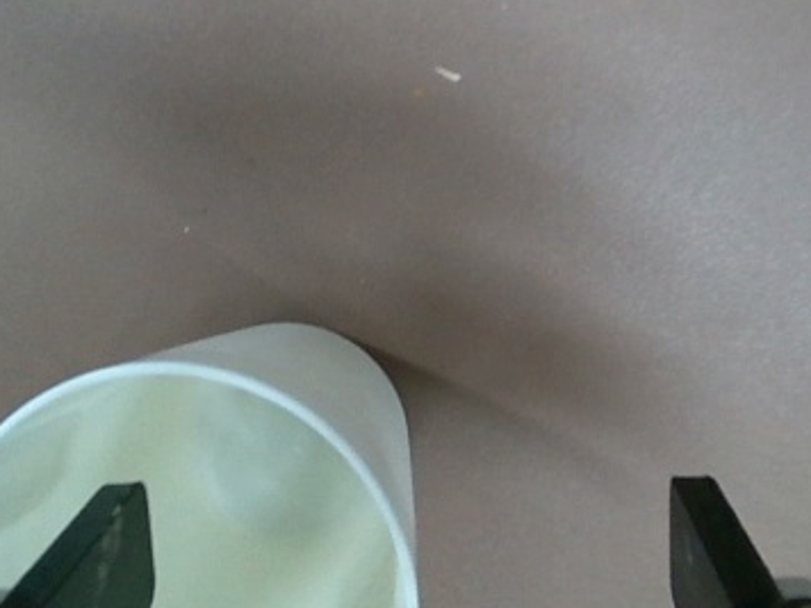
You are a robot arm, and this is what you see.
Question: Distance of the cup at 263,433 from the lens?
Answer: 8.2 inches.

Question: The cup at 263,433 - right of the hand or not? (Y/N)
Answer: N.

